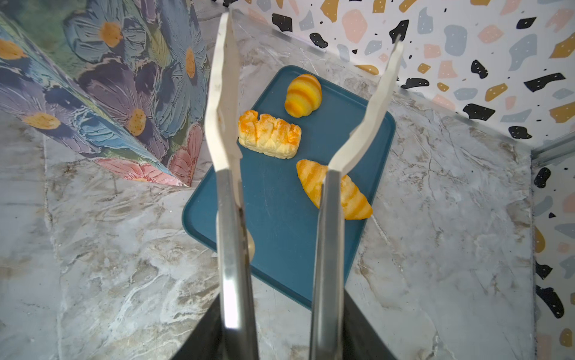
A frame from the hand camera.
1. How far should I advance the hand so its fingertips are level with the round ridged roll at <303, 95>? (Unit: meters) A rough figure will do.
0.33 meters
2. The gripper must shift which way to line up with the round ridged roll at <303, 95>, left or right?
right
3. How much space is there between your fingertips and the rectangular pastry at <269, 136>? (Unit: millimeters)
263 millimeters
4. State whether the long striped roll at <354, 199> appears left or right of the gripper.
right
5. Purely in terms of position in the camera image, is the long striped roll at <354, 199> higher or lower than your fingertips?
higher
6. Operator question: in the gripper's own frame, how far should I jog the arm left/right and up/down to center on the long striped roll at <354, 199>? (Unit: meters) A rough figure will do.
right: 0.11 meters, down: 0.08 meters
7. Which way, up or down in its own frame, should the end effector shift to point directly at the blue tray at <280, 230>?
down
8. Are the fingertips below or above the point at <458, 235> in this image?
below
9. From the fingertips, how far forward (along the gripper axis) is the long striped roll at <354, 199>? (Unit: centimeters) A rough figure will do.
20 centimeters
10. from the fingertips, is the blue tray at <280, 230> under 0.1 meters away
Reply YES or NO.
NO
